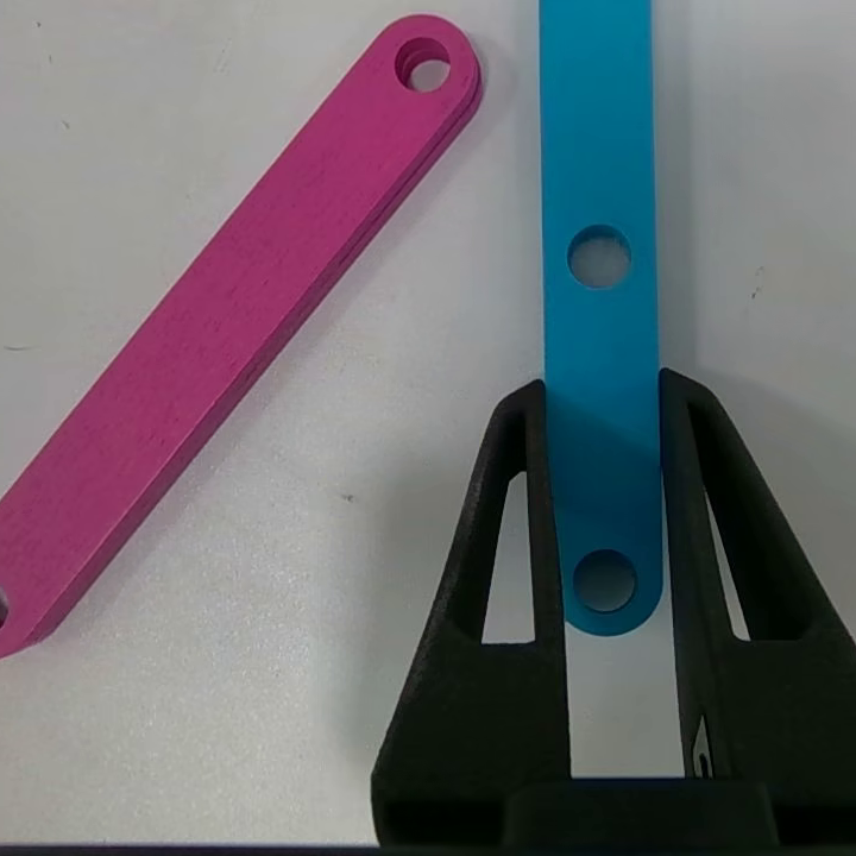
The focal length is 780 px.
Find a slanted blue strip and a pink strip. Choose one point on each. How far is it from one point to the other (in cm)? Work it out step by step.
Slanted blue strip: pixel (623, 372), depth ≈ 12.0 cm
Pink strip: pixel (375, 138), depth ≈ 12.4 cm
Difference across the image ≈ 5.5 cm
Depth difference = 12.4 - 12.0 = 0.4 cm
Total distance = sqrt(difference across the image^2 + depth difference^2) = sqrt(5.5^2 + 0.4^2) = 5.5 cm
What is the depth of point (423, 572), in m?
0.128
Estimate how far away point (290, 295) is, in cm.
12.3
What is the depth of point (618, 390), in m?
0.120
